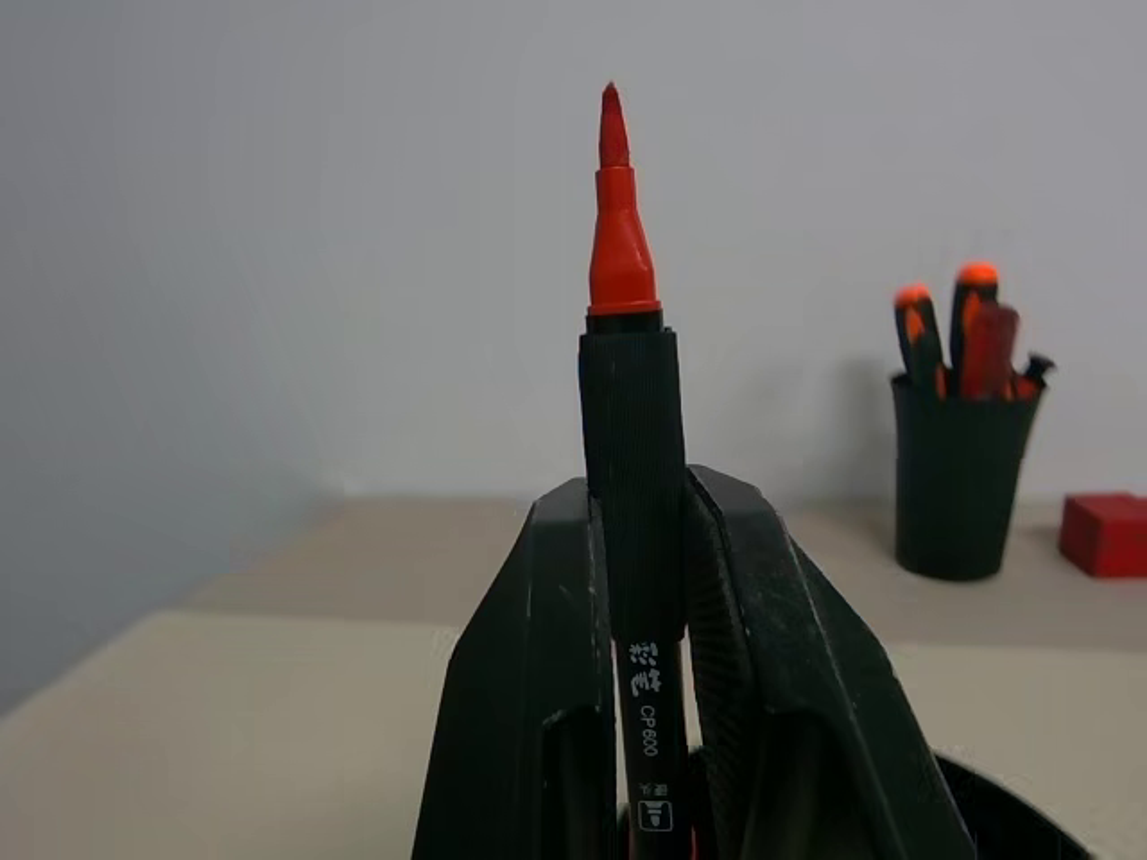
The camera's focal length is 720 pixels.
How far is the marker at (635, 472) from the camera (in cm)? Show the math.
Real span ≈ 1.3 cm
Edges: (588, 476), (684, 469)
Apparent span = √((684 − 588)² + (476 − 469)²) = 96 px
Distance from the camera = focal length × real span / apparent span = 720 × 1.3 / 96 = 9.8 cm
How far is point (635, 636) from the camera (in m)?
0.100
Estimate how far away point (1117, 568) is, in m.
0.424
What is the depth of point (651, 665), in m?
0.101
